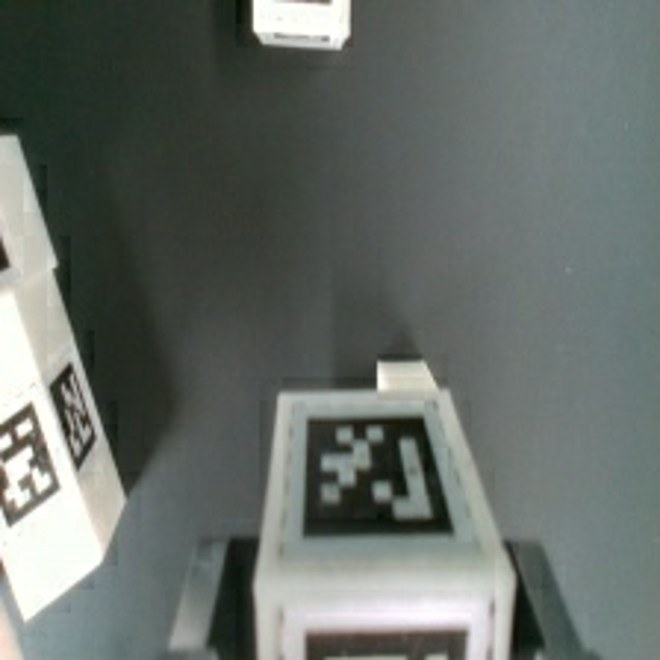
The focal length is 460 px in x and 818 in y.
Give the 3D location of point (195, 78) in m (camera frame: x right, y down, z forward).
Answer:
(-0.053, -0.053, 0.177)

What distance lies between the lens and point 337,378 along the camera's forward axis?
7.78 inches

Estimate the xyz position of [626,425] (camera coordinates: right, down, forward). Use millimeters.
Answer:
(131, 26, 210)

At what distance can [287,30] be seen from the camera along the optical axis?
15.0 cm

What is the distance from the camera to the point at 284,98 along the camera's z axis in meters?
0.18

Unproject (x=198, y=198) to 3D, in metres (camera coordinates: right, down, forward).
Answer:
(-0.053, -0.028, 0.183)

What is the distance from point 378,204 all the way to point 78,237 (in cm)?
11.8

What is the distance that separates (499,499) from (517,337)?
0.04 metres

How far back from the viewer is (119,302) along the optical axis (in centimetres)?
18.6

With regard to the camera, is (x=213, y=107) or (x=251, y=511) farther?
(x=251, y=511)

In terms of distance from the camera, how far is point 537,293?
19.8cm

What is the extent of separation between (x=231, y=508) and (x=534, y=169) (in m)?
0.15

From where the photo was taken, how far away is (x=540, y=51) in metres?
0.18

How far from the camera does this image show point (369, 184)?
0.615 ft

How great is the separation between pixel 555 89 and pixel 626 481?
0.11 meters

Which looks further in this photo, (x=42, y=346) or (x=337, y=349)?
(x=337, y=349)

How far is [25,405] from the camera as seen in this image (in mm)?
158

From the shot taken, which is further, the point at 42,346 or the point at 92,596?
the point at 92,596

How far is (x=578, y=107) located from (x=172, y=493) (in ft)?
0.63

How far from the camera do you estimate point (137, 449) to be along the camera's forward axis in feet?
0.64

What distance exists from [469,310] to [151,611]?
15.7cm
